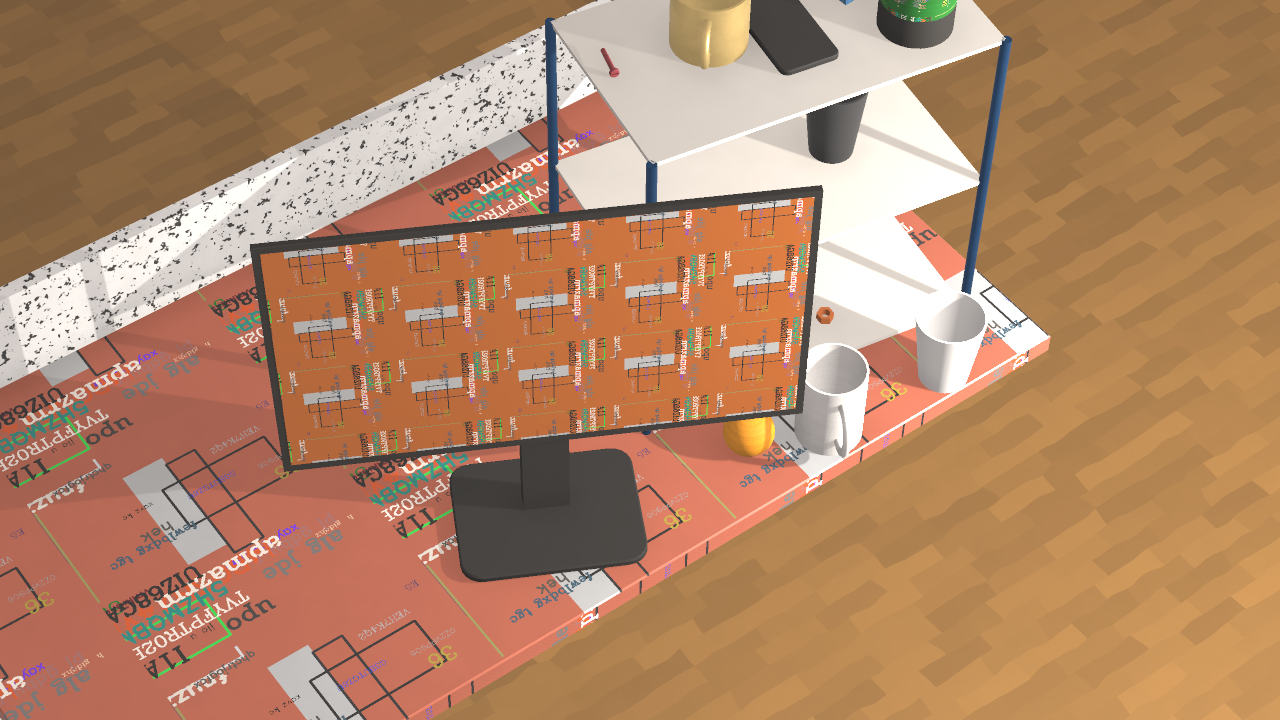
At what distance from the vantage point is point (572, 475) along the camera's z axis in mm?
3068

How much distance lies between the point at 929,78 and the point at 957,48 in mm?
1957

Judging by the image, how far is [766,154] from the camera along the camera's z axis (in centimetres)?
310.9

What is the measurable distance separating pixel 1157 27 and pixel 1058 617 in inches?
55.70

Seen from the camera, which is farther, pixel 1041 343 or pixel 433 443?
pixel 1041 343

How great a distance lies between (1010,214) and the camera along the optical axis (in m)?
4.615

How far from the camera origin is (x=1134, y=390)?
4.351 meters

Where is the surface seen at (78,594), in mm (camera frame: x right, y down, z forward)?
(-646, 270, 2960)

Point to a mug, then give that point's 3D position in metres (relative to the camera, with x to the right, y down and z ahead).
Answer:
(709, 31), at (0.076, -0.359, 2.812)

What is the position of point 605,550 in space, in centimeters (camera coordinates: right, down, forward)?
(-4.0, 22.2, 299.7)

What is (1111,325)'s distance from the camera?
444.5 centimetres

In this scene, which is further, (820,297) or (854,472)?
(854,472)

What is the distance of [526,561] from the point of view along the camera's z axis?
2985 mm

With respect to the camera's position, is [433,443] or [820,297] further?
[820,297]

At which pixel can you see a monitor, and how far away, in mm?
(540, 355), 2811 mm

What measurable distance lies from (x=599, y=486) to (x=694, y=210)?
50.2cm

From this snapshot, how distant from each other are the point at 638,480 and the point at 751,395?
228 mm

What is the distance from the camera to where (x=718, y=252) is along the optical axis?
8.950ft

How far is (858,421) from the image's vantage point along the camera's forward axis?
307.8 cm
